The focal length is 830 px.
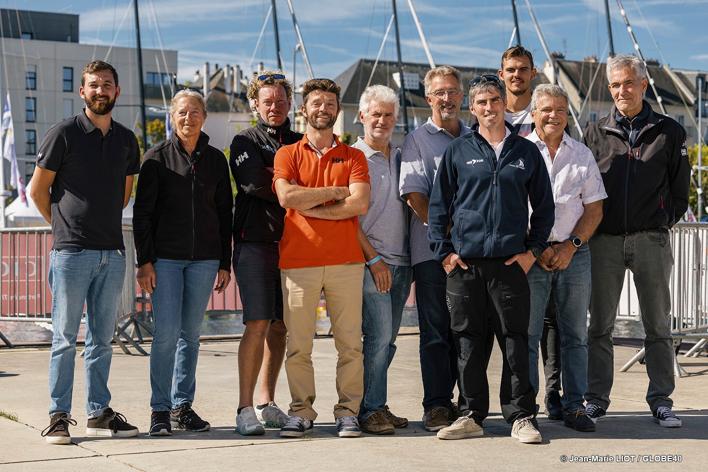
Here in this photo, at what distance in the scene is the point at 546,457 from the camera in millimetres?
4617

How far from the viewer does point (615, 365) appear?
8.48 metres

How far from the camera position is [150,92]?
78312 millimetres

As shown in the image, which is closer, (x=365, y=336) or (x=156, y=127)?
(x=365, y=336)

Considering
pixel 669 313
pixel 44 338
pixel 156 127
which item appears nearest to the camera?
pixel 669 313

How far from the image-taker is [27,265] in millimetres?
9664

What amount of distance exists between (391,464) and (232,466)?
2.77ft

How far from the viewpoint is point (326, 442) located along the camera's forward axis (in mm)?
5039

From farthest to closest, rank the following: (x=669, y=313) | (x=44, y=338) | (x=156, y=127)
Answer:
(x=156, y=127), (x=44, y=338), (x=669, y=313)

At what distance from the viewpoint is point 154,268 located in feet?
17.8

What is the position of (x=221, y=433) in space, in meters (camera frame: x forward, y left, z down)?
(5.31, 0.85, 1.27)

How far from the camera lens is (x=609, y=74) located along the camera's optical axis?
597cm

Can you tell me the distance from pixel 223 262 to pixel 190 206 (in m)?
0.48

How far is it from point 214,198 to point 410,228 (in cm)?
136

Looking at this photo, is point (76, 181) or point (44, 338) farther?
point (44, 338)

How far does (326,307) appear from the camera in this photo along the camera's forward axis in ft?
18.2

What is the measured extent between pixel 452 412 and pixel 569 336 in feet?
3.15

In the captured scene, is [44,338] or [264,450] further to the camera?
[44,338]

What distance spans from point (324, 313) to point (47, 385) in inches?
312

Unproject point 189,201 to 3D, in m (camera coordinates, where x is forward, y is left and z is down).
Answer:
(5.45, 1.09, -0.23)

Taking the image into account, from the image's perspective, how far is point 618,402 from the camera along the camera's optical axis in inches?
254

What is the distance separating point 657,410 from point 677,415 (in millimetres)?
398

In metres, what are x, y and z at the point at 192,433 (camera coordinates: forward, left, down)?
(5.31, 1.04, 1.27)
